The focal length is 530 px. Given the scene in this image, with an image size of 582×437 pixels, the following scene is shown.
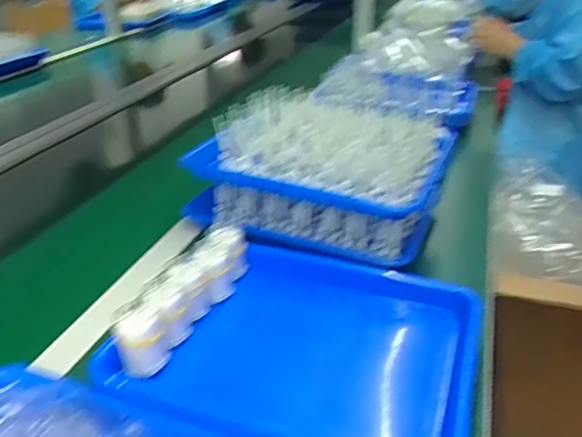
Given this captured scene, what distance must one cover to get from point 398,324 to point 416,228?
19.6cm

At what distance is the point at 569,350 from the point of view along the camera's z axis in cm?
118.8

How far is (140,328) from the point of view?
1.594ft

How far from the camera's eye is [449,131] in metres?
0.995

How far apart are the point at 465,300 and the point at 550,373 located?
0.871 m

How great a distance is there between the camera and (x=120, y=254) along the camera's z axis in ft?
3.514

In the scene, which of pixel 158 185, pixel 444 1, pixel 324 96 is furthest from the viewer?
pixel 444 1

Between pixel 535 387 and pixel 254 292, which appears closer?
pixel 254 292

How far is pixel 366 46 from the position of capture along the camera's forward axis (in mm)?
1478

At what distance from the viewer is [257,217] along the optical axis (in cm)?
74.4

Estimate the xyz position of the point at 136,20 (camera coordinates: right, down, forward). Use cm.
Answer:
(-66.3, -84.7, 227.8)

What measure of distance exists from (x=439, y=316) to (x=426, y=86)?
693 mm

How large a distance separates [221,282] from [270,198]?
173 millimetres

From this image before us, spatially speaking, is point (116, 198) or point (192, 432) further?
point (116, 198)

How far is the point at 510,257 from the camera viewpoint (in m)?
1.067

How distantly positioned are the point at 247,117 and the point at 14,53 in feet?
3.407

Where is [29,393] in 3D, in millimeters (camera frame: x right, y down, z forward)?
(-229, 153, 465)

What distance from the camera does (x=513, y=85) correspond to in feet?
4.837

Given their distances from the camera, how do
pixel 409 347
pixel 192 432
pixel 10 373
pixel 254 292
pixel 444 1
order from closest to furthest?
pixel 192 432 → pixel 10 373 → pixel 409 347 → pixel 254 292 → pixel 444 1

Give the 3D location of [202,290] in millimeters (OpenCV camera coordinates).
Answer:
(-93, 76, 559)

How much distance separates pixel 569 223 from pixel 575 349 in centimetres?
32.8

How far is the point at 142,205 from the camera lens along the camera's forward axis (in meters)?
1.042

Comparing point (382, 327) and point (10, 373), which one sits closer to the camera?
point (10, 373)
